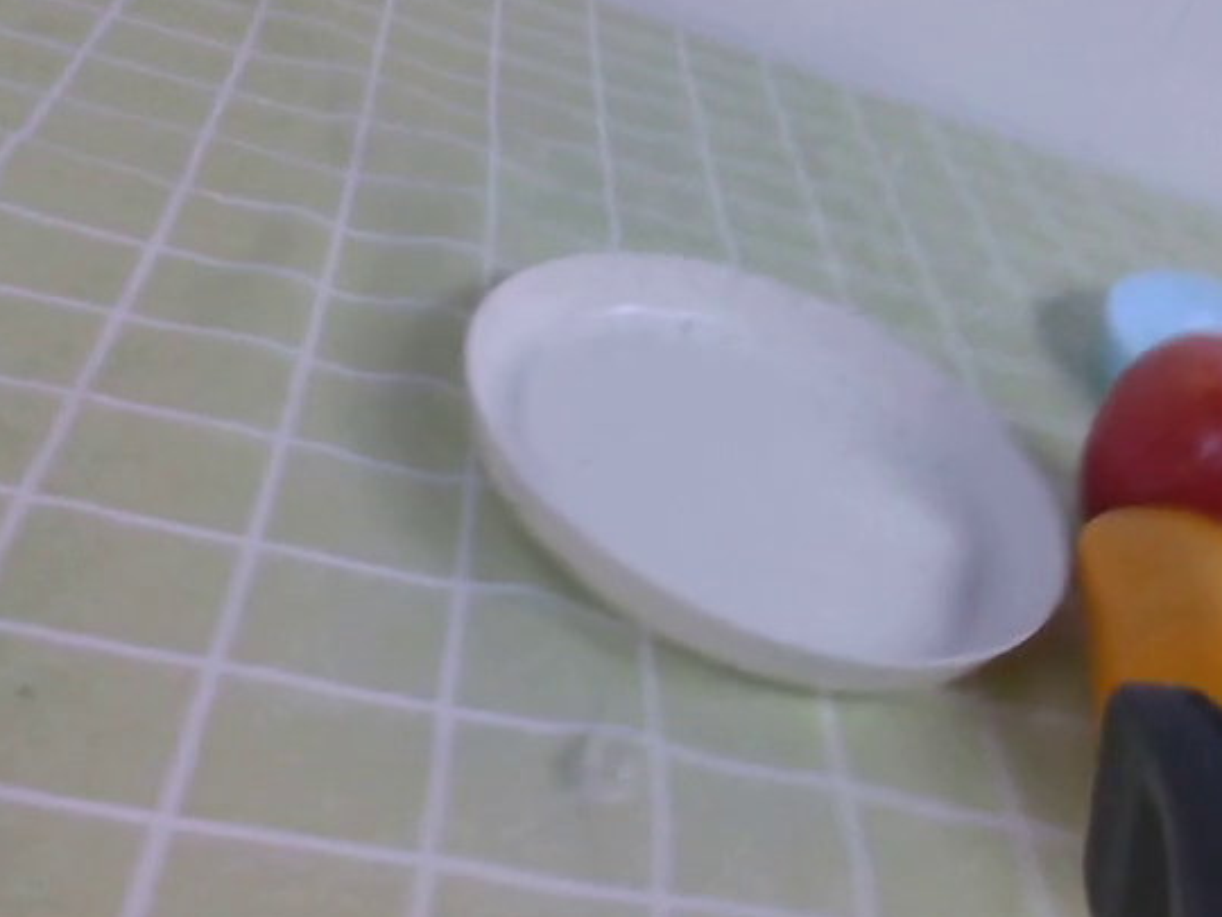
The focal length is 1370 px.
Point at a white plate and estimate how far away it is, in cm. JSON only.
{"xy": [747, 463], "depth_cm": 40.8}
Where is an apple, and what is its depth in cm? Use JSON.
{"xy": [1216, 440], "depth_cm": 40.1}
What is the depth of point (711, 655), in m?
0.325
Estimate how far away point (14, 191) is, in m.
0.386
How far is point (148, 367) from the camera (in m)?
0.345
